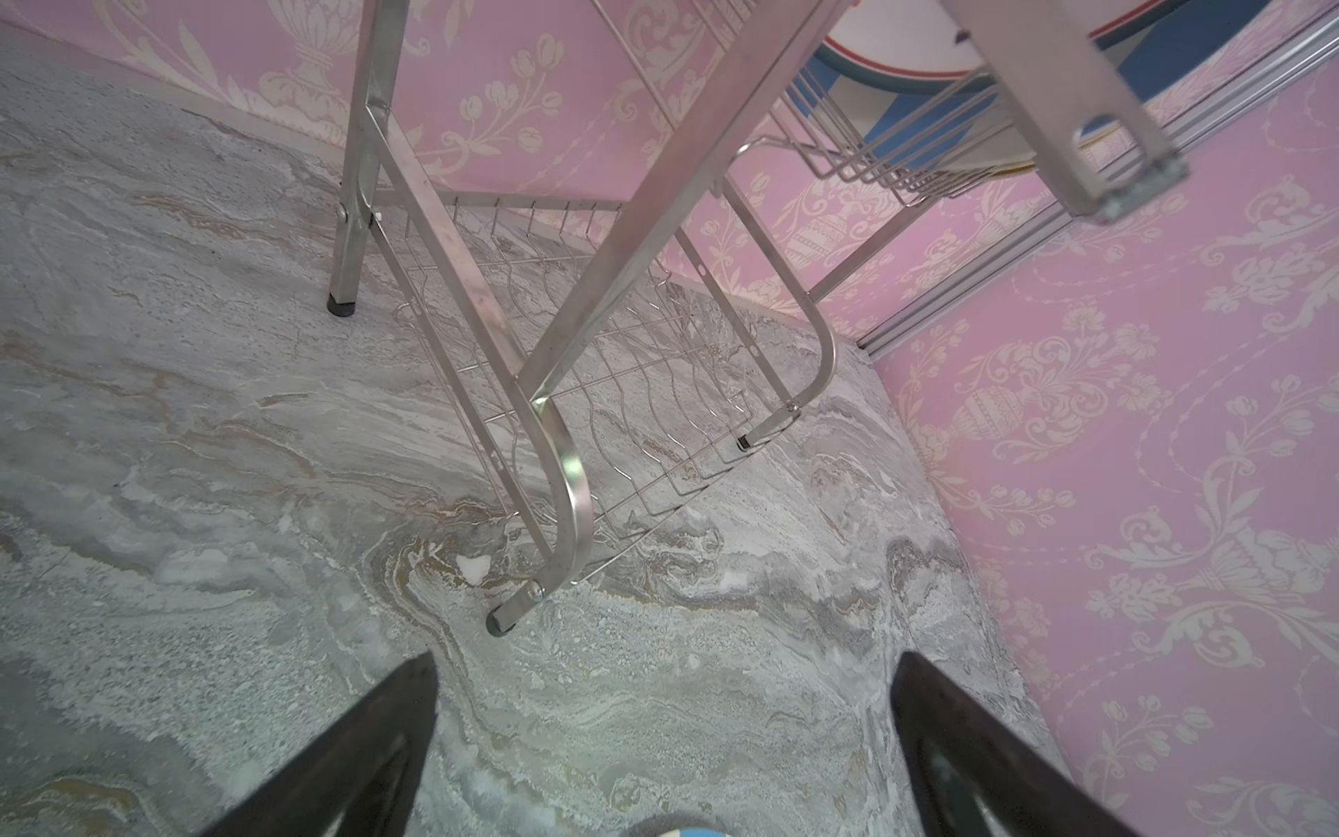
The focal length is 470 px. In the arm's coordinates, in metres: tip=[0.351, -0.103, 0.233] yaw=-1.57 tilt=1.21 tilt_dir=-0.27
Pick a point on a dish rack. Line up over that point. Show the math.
Dish rack: at (611, 379)
Going straight down, the gripper lands at: (405, 755)
Offset right in the picture ≈ 0.099 m
Offset up in the picture ≈ 0.280 m
Picture right, in the arm's axes = (cos(yaw), sin(yaw)) = (cos(-1.57), sin(-1.57)) = (0.001, -1.000)
Picture up, in the arm's axes = (-sin(yaw), cos(yaw)) = (1.000, 0.001)
Move = offset right × picture right + offset up × picture up = 0.099 × (0.001, -1.000) + 0.280 × (1.000, 0.001) = (0.280, -0.099) m
New position = tip + move = (0.351, -0.103) + (0.280, -0.099) = (0.631, -0.202) m
Distance to move = √(0.280² + (-0.099)²) = 0.297 m
Lined up before moving (within 0.02 m)? 0.297 ≥ 0.02, so no
